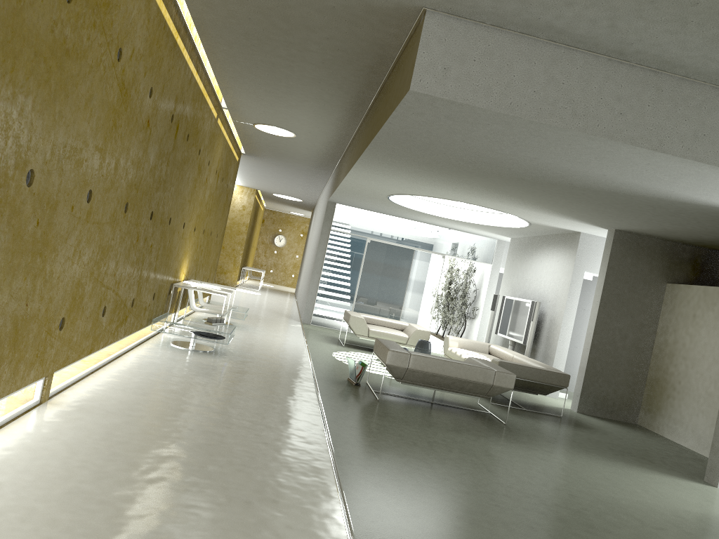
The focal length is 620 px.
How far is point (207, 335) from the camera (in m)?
7.51
